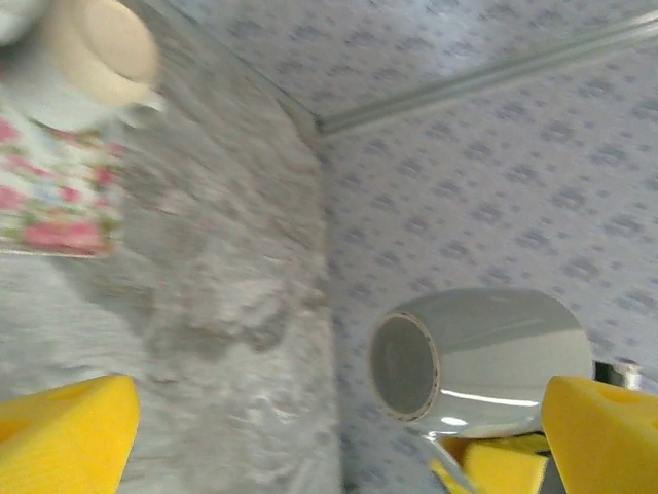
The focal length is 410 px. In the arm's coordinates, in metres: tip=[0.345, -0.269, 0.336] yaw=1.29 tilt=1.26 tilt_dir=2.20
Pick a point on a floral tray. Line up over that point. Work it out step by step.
Floral tray: pixel (60, 187)
Where the gripper would land: left of the picture
Offset right in the picture ≈ 0.064 m
Offset up in the picture ≈ 0.181 m
Picture right, in the arm's axes = (cos(yaw), sin(yaw)) = (cos(1.29), sin(1.29)) = (0.277, 0.961)
Picture up, in the arm's axes = (-sin(yaw), cos(yaw)) = (-0.961, 0.277)
Move = offset right × picture right + offset up × picture up = 0.064 × (0.277, 0.961) + 0.181 × (-0.961, 0.277) = (-0.156, 0.112) m
Goal = tip + move = (0.345, -0.269) + (-0.156, 0.112) = (0.189, -0.157) m
Length of the move = √((-0.156)² + 0.112²) = 0.192 m
Lined up to begin with (within 0.02 m)? 0.192 ≥ 0.02, so no
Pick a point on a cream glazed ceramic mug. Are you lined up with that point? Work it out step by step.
Cream glazed ceramic mug: pixel (85, 71)
Where the gripper would land: left of the picture
Offset right in the picture ≈ 0.019 m
Offset up in the picture ≈ 0.230 m
Picture right, in the arm's axes = (cos(yaw), sin(yaw)) = (cos(1.29), sin(1.29)) = (0.277, 0.961)
Picture up, in the arm's axes = (-sin(yaw), cos(yaw)) = (-0.961, 0.277)
Move = offset right × picture right + offset up × picture up = 0.019 × (0.277, 0.961) + 0.230 × (-0.961, 0.277) = (-0.216, 0.082) m
Goal = tip + move = (0.345, -0.269) + (-0.216, 0.082) = (0.129, -0.187) m
Length of the move = √((-0.216)² + 0.082²) = 0.231 m
Lined up (within 0.02 m)? 0.231 ≥ 0.02, so no
